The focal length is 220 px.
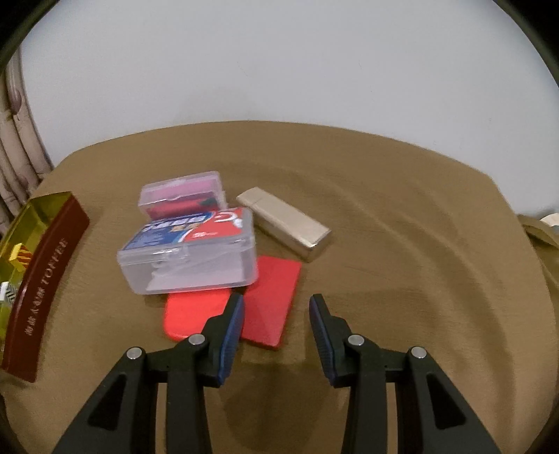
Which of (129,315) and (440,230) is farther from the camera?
(440,230)

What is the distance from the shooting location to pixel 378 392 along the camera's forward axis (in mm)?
48

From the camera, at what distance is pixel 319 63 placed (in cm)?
28.6

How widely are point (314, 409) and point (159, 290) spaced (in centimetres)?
12.6

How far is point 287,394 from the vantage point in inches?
4.13

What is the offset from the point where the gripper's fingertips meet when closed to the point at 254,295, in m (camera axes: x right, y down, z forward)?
(-0.018, 0.003, 0.005)

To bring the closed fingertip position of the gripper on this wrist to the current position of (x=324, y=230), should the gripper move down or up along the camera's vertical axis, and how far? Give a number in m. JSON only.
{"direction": "up", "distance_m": 0.039}

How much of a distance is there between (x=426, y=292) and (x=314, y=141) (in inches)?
10.93

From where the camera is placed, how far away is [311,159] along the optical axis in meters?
0.287

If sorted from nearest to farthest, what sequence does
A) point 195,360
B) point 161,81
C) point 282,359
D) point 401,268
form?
point 195,360 → point 282,359 → point 401,268 → point 161,81

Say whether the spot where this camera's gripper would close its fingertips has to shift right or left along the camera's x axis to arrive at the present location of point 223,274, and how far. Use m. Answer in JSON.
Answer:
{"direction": "left", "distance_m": 0.035}

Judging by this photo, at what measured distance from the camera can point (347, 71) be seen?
0.944 ft

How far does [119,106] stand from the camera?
346 mm

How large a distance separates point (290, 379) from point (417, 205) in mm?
235

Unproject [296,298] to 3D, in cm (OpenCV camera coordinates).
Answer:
(1.2, 4.6, 15.0)

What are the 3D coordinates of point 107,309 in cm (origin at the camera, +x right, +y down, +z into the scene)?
(-15.5, 6.9, 13.8)

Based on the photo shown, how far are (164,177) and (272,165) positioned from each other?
15.6 centimetres

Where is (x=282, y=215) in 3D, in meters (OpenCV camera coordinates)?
(0.003, -0.015, 0.180)

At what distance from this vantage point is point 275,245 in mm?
182

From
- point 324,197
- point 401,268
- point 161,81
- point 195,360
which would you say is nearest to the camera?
point 195,360

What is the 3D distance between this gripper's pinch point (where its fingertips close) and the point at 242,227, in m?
0.046

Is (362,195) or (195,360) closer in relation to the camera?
(195,360)

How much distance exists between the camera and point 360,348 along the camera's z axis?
72 millimetres

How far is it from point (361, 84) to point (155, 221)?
1.286 feet

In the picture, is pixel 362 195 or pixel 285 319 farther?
pixel 362 195

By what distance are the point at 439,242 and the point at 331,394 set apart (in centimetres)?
18.5

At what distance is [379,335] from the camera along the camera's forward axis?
0.128m
